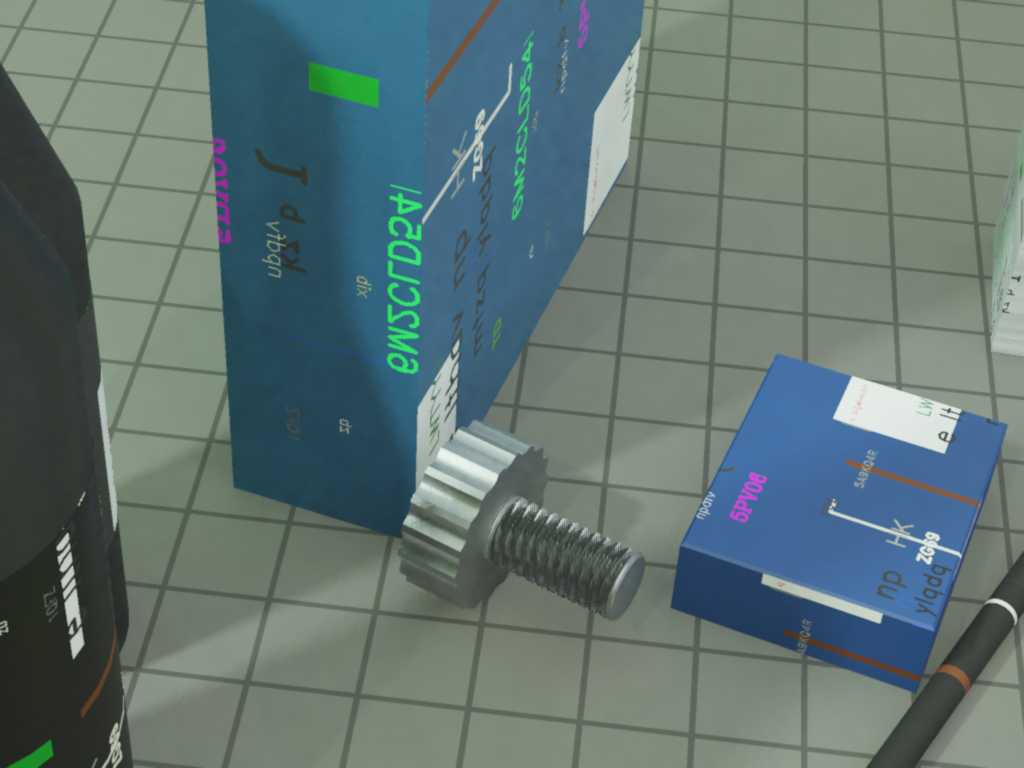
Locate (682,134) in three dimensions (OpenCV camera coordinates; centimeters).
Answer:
(6.1, -8.9, 72.2)

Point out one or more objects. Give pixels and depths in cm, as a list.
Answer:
- box (839,521): 54.6 cm

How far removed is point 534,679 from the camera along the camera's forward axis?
1.756ft

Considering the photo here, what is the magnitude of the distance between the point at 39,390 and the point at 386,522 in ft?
0.77

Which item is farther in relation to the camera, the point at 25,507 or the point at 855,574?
the point at 855,574

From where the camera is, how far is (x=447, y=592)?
532 mm

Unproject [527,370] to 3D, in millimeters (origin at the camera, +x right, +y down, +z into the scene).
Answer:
(5, -4, 625)

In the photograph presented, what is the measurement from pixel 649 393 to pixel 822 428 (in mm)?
66

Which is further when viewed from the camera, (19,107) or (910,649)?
(910,649)

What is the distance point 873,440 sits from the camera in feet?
1.87

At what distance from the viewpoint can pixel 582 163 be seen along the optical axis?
2.098ft

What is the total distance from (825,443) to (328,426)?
13.9 centimetres

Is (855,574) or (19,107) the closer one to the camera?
(19,107)

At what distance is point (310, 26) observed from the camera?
0.47 m

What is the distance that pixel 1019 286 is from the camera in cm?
62.3

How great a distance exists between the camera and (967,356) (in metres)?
0.64

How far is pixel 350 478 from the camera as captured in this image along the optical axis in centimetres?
56.0

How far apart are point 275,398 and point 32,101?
0.731 feet
